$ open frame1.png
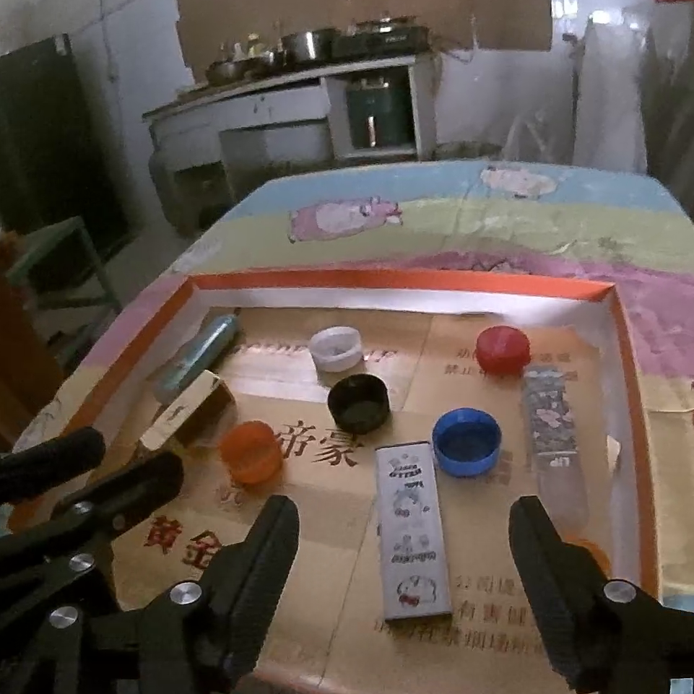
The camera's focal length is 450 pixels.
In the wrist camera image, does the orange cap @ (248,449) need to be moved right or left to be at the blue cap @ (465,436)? right
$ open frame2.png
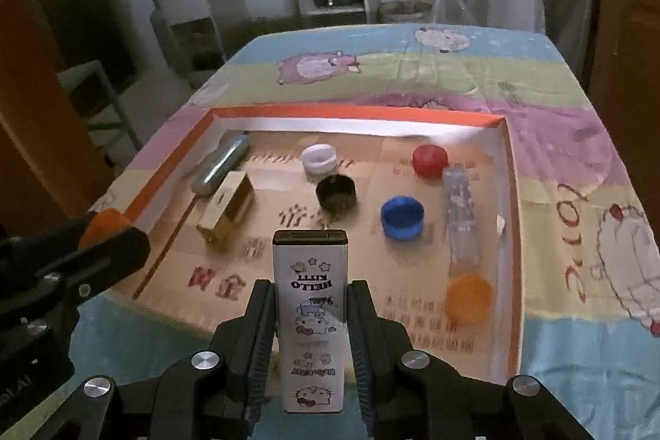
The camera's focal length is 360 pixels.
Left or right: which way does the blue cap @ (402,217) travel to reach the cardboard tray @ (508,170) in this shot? right
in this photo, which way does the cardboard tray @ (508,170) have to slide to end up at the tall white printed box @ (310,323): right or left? left
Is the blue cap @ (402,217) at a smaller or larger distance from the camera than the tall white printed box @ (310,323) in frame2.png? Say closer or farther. farther
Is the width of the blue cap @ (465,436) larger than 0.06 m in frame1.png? no
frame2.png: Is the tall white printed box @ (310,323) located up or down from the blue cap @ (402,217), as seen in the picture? down
